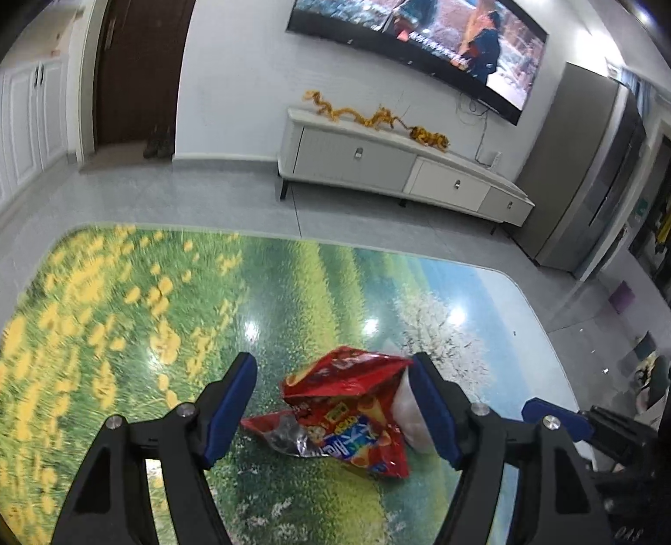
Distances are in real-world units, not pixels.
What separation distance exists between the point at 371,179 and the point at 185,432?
52.27 inches

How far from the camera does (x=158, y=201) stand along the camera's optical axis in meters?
1.020

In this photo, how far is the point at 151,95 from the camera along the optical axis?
4.124ft

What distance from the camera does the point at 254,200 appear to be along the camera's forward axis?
118.8 cm

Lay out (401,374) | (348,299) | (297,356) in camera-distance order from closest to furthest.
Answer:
1. (401,374)
2. (297,356)
3. (348,299)

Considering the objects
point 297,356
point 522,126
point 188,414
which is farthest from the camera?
point 522,126

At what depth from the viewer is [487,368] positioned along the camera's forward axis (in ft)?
0.653

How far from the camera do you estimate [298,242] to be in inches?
10.01

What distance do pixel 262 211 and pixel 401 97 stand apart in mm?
977

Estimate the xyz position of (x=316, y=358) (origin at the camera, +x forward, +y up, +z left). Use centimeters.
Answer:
(17.0, -5.7, 1.2)

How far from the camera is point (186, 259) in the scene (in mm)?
201

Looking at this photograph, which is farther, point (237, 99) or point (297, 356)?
point (237, 99)

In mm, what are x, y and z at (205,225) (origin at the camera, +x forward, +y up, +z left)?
(979, 196, 524)

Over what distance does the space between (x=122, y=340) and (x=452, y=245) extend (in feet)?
4.877

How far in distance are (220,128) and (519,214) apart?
204.6cm

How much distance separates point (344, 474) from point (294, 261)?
17.3 cm

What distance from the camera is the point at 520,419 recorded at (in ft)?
0.538

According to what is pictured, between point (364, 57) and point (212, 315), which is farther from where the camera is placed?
point (364, 57)

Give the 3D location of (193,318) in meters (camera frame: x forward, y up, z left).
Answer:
(0.166, -0.031, 0.099)

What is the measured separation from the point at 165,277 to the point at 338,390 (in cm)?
16.2

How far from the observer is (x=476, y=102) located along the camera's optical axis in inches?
50.05

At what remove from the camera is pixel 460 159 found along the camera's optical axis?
1.432 m
